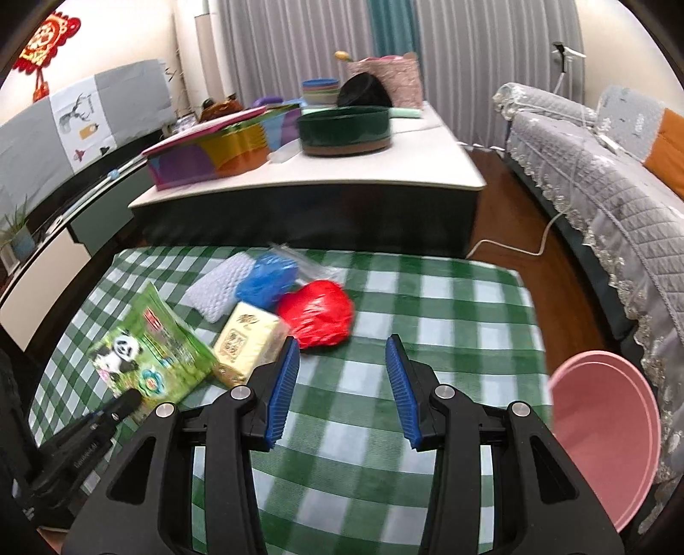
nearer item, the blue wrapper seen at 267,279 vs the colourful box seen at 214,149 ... blue wrapper
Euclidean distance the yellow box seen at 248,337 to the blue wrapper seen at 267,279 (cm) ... 5.8
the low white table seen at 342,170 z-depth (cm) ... 28.9
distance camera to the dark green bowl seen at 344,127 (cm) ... 30.1
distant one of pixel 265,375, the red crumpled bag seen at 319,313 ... red crumpled bag seen at 319,313
